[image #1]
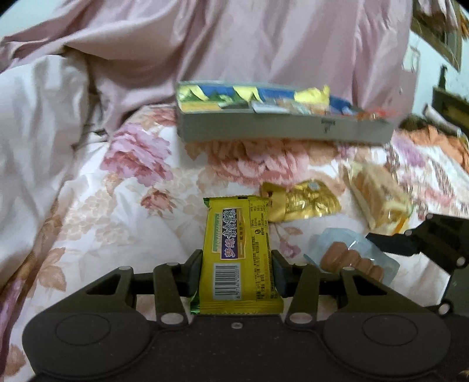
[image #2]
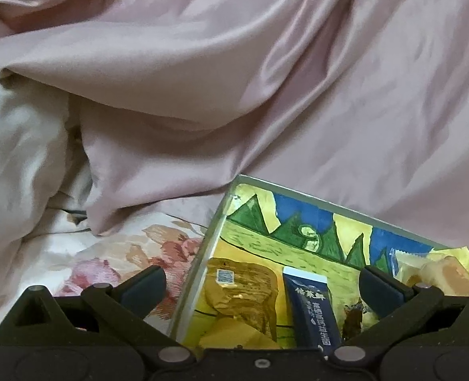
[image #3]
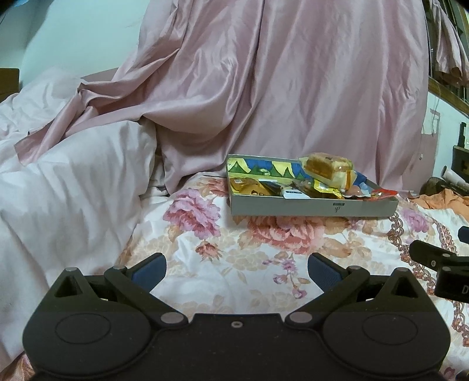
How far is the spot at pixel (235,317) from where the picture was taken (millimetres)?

around 61 mm

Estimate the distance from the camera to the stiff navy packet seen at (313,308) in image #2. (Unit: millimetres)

around 219 mm

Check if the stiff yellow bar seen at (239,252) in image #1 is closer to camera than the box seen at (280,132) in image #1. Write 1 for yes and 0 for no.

1

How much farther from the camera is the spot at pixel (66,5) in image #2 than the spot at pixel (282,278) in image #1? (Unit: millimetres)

162 mm

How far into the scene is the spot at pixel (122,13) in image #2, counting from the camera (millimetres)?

around 297 mm

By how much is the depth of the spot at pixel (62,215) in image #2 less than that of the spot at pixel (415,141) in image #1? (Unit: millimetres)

277 mm

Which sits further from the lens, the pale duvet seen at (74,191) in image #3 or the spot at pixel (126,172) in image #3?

the spot at pixel (126,172) in image #3

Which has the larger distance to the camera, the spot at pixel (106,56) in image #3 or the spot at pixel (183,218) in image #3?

the spot at pixel (106,56) in image #3

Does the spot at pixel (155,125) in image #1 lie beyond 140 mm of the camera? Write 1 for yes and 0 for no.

1

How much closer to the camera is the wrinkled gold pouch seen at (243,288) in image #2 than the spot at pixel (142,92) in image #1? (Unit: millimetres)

143 mm

